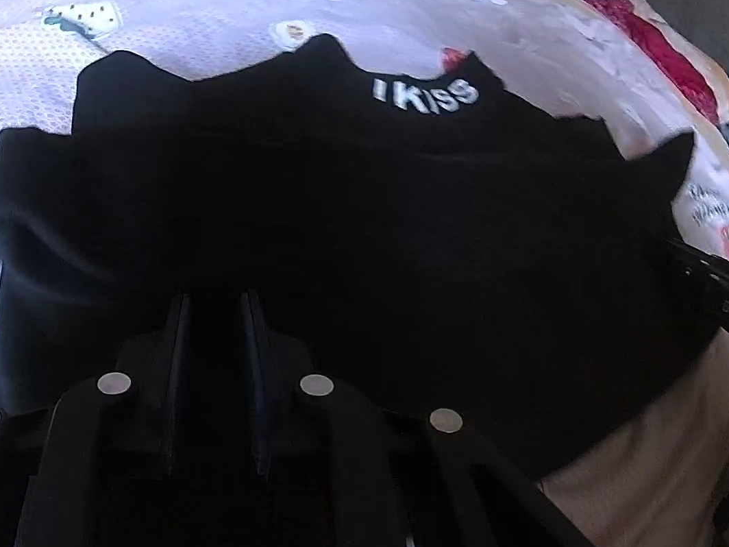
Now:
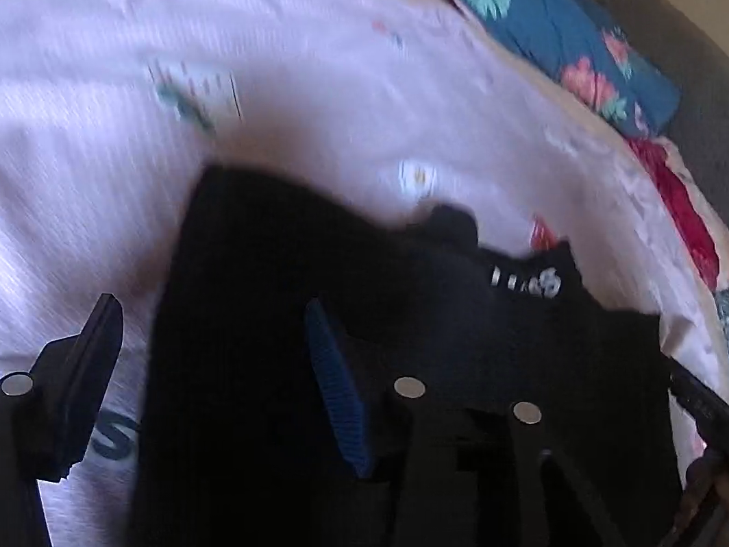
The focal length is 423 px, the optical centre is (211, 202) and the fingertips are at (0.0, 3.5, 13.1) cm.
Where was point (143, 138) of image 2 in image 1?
[40, 55]
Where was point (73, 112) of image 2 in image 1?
out of view
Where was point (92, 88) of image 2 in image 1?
[4, 38]
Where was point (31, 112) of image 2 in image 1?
out of view
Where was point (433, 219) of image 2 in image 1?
[301, 50]
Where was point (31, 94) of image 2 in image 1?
out of view
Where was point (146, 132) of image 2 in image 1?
[43, 51]
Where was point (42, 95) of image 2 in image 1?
out of view
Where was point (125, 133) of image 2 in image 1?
[27, 56]
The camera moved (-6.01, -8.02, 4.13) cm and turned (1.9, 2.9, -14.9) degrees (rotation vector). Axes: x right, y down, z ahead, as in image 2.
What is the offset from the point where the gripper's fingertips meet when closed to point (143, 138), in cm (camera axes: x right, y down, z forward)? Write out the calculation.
In image 1: (40, 55)
Lens distortion: too large to triangulate
Depth ≈ 18.9 cm
Right of the camera = (x - centre x) × depth / focal length = (143 - 211) × 18.9 / 423 = -3.0 cm
Down from the camera = (y - centre y) × depth / focal length = (138 - 202) × 18.9 / 423 = -2.9 cm
From the fingertips = (right, down, depth) - fingertips = (-3.0, -2.9, 18.9) - (0.0, 3.5, 13.1) = (-3.0, -6.4, 5.8) cm
Between the fingers? no
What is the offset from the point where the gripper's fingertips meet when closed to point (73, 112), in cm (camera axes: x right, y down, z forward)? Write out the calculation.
In image 1: out of view, so can't triangulate
Depth ≈ 18.5 cm
Right of the camera ≈ -6.4 cm
Down from the camera ≈ -4.2 cm
From the fingertips = (right, down, depth) - fingertips = (-6.4, -4.2, 18.5) - (0.0, 3.5, 13.1) = (-6.4, -7.7, 5.4) cm
Between the fingers? no
